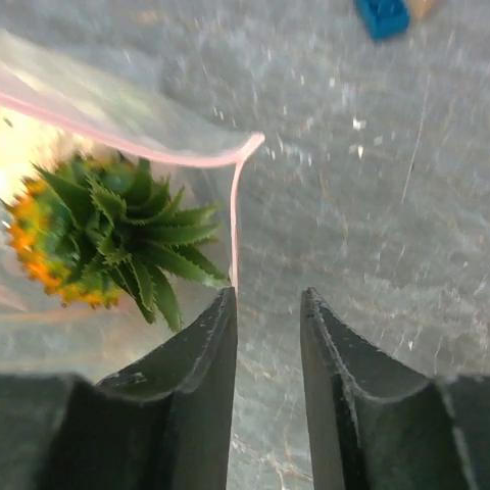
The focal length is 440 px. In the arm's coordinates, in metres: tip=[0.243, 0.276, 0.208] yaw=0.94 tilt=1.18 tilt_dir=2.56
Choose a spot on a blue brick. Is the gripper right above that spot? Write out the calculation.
Blue brick: pixel (379, 20)
Going straight down, the gripper lands at: (297, 340)
Offset right in the image: about 0.073 m
Offset up in the image: about 0.263 m
Image right, in the arm's axes = (cos(yaw), sin(yaw)) = (cos(0.94), sin(0.94)) = (0.590, 0.808)
Image up, in the arm's axes = (-sin(yaw), cos(yaw)) = (-0.808, 0.590)
Move = offset right * image right + offset up * image up = 0.073 * (0.590, 0.808) + 0.263 * (-0.808, 0.590) = (-0.169, 0.214) m
Target = tip + move = (0.243, 0.276) + (-0.169, 0.214) = (0.074, 0.490) m
Length of the move = sqrt((-0.169)^2 + 0.214^2) = 0.273 m
Lined up (within 0.02 m)? 0.273 >= 0.02, so no
